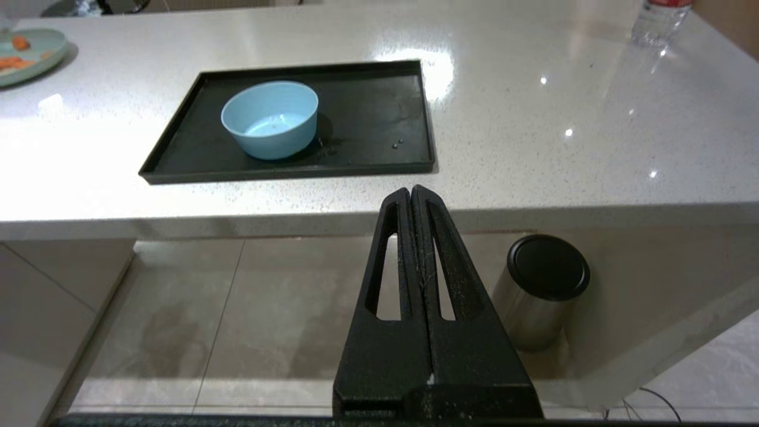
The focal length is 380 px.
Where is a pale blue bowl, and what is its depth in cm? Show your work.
Location: (270, 111)
Endpoints: (221, 120), (316, 120)
Size in the image = 316 − 221 = 95 px
Physical size ≈ 12.2 cm
Depth = focal length × physical size ÷ size in the image = 380 × 12.2 ÷ 95 = 48.8 cm
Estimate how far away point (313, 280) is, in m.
1.352
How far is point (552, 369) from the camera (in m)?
1.103
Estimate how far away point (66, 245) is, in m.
1.081
